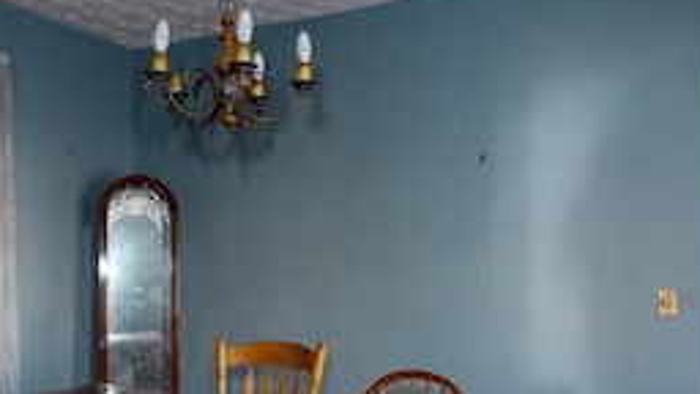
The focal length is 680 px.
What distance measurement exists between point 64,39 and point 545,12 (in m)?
2.60

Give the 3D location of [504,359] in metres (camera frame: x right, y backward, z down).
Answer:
(0.71, -3.23, 0.78)

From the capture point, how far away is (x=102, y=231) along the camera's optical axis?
3765 mm

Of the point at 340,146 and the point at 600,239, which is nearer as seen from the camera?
the point at 600,239

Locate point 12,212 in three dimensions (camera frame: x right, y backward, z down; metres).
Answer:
(-1.75, -3.41, 0.09)

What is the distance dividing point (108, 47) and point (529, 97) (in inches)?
98.9

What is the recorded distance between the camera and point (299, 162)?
150 inches

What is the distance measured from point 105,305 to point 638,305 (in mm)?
2723

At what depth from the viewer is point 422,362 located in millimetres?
3400

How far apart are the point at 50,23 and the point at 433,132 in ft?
7.25

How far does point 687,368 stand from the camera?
2.92m

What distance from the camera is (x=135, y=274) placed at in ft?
12.8

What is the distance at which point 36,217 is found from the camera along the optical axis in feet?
12.1

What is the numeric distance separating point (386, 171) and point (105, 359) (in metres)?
1.88

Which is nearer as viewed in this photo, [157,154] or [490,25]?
[490,25]

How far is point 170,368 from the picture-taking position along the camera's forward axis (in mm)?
3872

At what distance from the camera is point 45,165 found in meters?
3.73

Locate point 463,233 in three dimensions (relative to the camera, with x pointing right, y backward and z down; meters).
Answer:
(0.54, -3.37, 0.19)

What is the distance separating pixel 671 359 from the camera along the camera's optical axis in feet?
9.66

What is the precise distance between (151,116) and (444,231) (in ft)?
6.59
